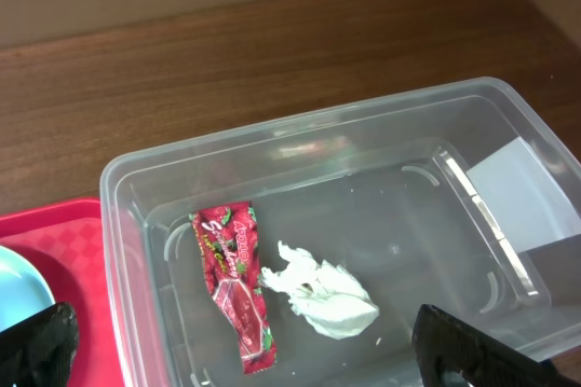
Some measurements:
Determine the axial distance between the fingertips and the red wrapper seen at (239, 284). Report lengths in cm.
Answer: around 15.2 cm
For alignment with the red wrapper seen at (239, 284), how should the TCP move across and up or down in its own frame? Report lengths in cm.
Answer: left 0.6 cm, then down 11.2 cm
